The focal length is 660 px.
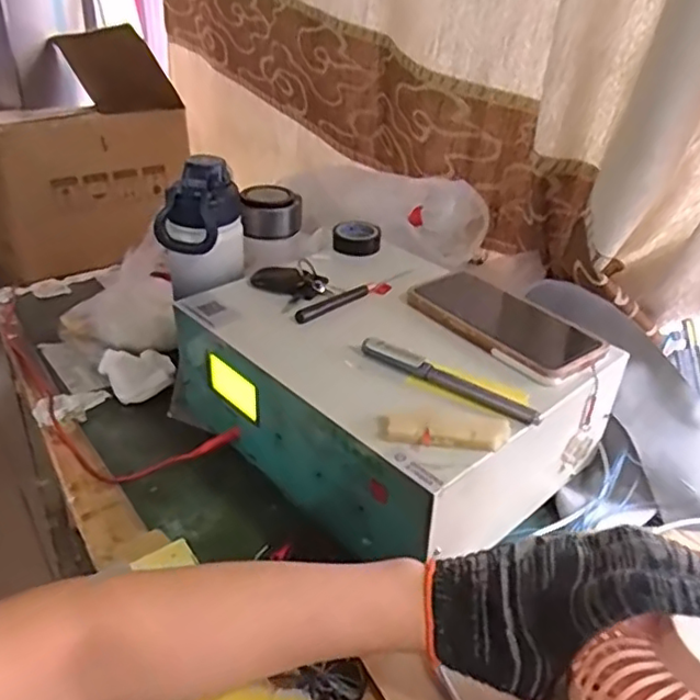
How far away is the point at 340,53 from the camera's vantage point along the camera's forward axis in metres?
1.169

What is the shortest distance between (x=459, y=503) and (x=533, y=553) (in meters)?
0.077

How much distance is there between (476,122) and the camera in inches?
36.69

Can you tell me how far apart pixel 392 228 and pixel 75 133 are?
90.8 cm

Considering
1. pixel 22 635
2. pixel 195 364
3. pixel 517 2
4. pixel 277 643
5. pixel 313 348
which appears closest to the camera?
pixel 22 635

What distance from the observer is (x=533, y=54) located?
0.878 metres

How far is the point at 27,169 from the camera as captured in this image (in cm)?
137.7

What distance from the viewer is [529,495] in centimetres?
55.7

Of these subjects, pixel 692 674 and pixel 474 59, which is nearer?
pixel 692 674

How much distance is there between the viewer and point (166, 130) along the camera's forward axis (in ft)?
4.806

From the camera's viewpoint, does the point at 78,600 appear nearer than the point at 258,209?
Yes

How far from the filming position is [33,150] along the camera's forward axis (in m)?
1.349

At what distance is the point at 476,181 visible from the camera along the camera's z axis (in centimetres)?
97.9

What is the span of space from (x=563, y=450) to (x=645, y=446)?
3.66 inches

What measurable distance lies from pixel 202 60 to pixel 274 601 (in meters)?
1.511

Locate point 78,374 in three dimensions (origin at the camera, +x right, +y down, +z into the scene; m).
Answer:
(-0.296, 0.027, 0.725)

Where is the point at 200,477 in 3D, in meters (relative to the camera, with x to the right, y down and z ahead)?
(-0.134, 0.115, 0.596)

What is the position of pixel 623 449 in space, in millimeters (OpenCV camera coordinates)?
(248, 90, 602)

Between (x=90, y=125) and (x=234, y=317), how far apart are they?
101.9 centimetres

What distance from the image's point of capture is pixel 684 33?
1.868ft

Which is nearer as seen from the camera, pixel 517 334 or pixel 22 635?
pixel 22 635

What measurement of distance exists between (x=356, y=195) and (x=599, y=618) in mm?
558

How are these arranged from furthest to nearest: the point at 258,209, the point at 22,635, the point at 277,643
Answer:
the point at 258,209, the point at 277,643, the point at 22,635
